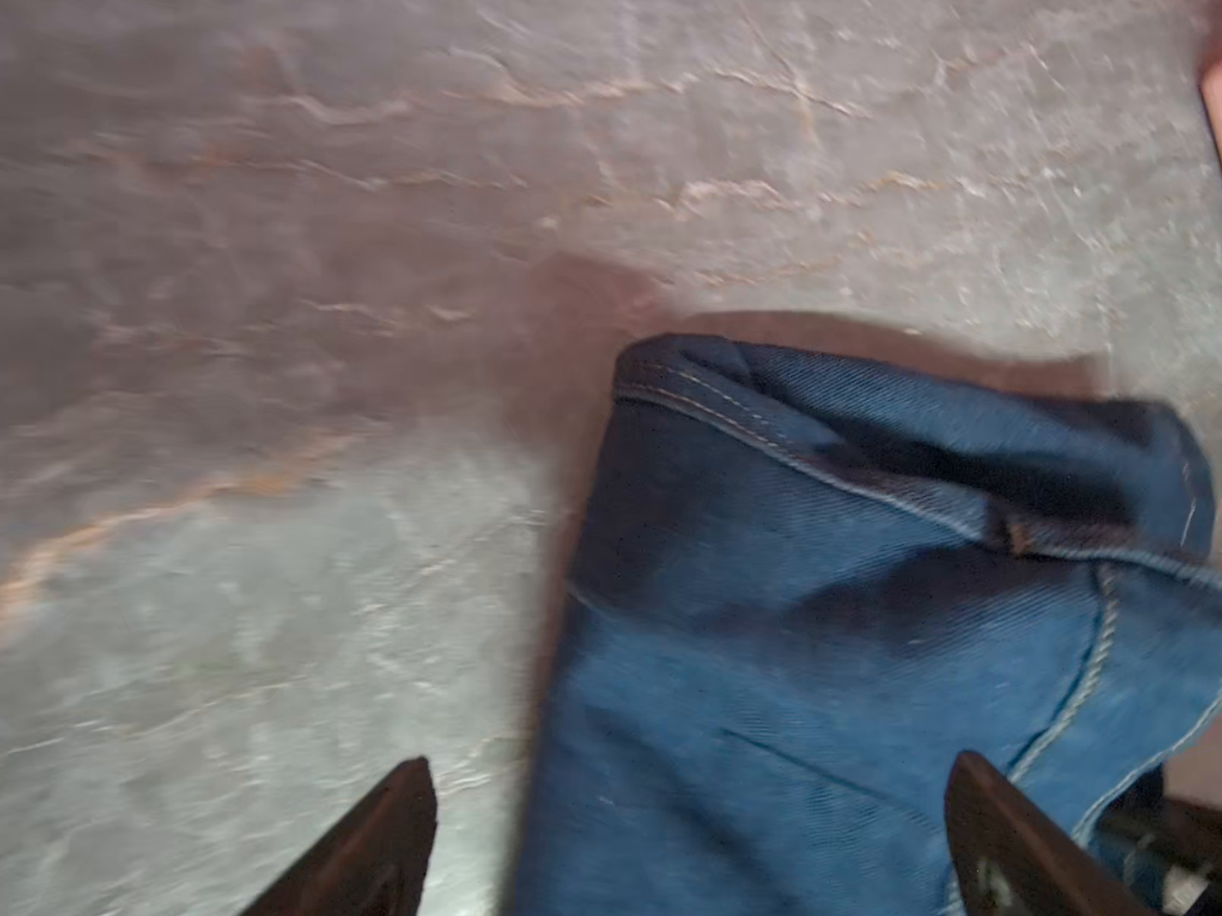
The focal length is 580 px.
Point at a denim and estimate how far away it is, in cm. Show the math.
Pixel: (853, 572)
Edges: (555, 649), (1186, 743)
Size in pixels = √((1186 - 555)² + (743 - 649)²) = 638 px
Actual size ≈ 21.4 cm
Depth = focal length × actual size / size in pixels = 580 × 21.4 / 638 = 19.5 cm
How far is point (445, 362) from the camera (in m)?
0.182
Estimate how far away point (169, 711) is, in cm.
15.7
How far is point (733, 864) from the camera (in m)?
0.185
